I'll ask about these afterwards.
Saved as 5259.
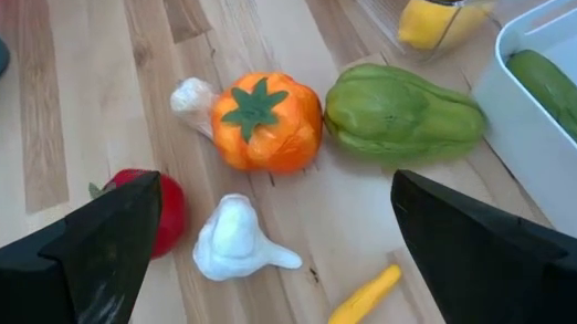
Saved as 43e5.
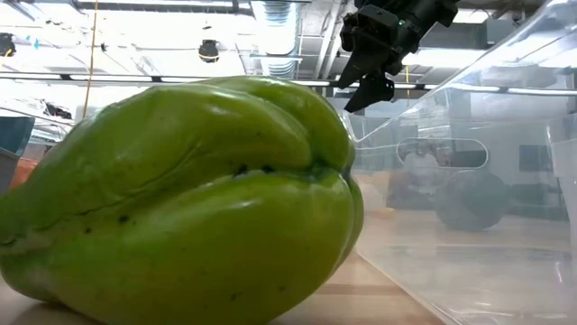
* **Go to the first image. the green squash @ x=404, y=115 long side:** 10.0 cm.
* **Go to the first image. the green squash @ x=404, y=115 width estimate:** 6.2 cm.
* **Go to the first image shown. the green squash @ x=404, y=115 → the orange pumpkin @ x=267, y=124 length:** 8.7 cm.
